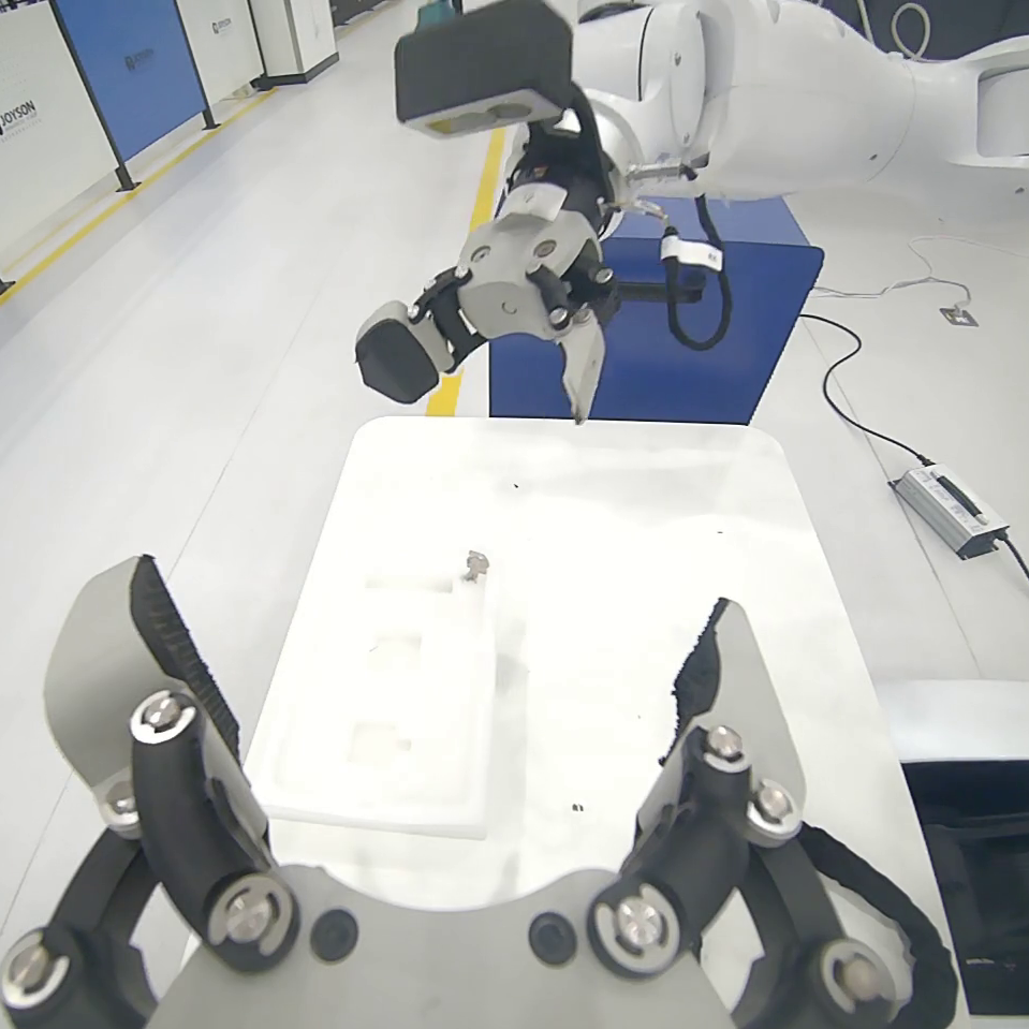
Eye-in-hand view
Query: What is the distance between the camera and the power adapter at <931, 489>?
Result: 51.3 in
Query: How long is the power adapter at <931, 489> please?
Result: 11.0 in
